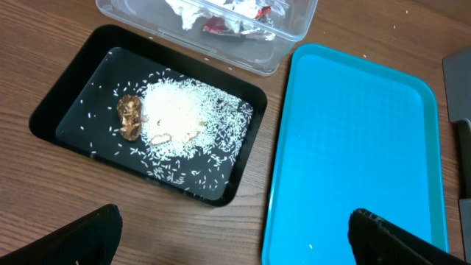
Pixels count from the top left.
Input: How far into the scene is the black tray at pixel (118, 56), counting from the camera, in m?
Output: 0.370
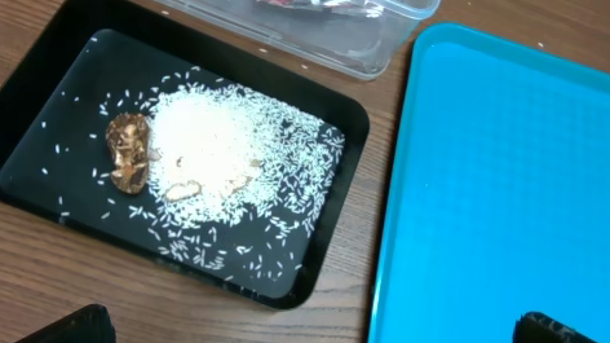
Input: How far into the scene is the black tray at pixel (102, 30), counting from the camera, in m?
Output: 0.371
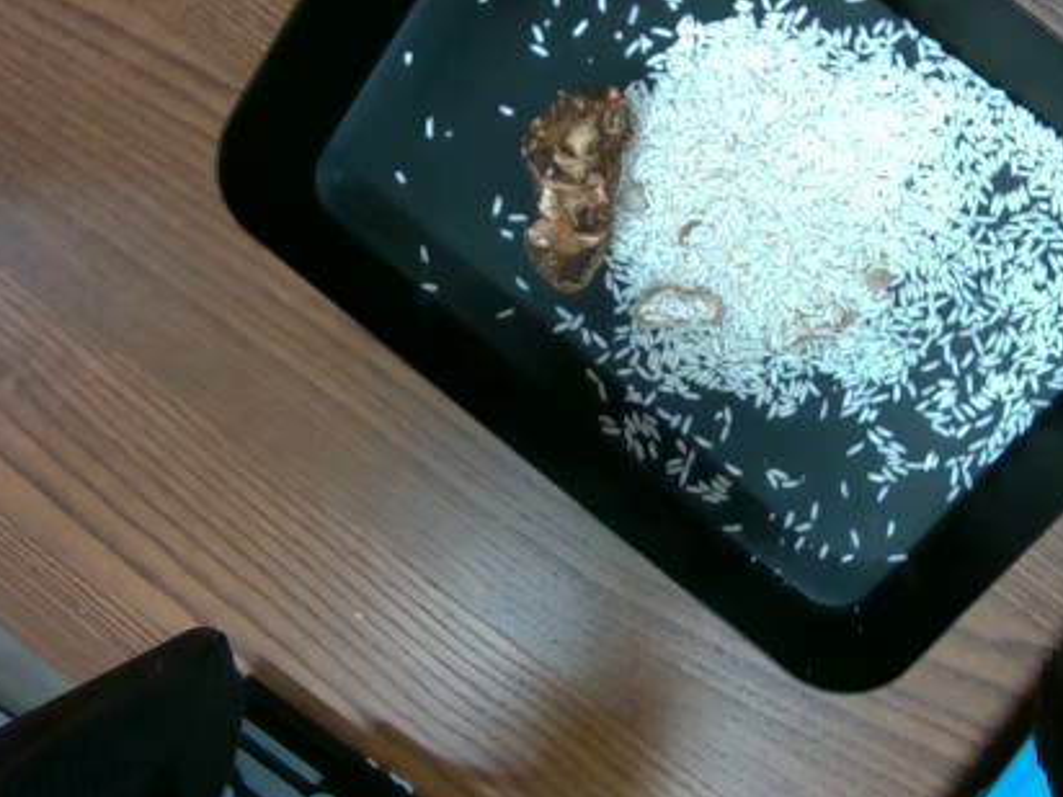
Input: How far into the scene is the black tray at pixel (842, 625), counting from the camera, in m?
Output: 0.287
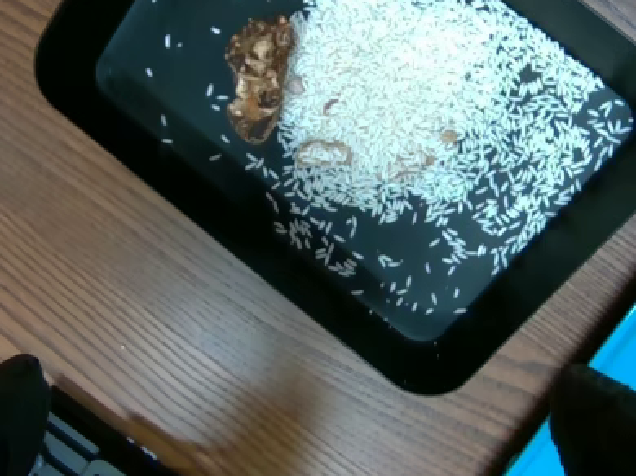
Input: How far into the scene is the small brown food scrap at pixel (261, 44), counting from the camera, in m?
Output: 0.254
